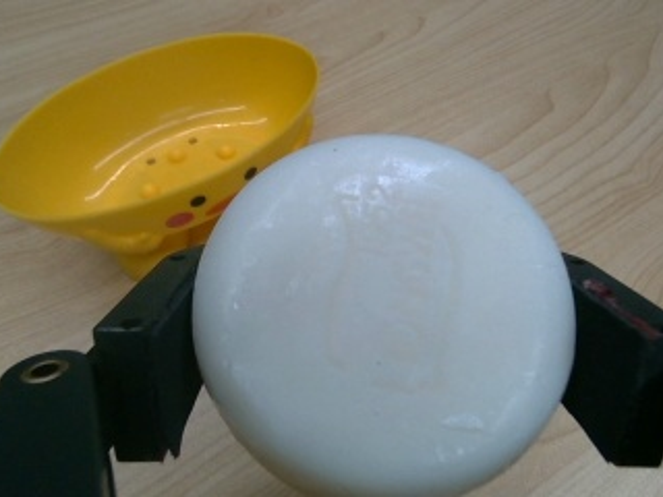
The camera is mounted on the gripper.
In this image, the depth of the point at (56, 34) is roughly 275 millimeters.
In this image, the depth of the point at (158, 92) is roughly 190 millimeters.
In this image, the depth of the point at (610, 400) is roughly 73 millimeters.
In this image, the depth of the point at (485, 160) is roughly 234 millimeters.
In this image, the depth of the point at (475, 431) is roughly 65 millimeters.
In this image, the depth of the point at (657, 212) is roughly 221 millimeters.
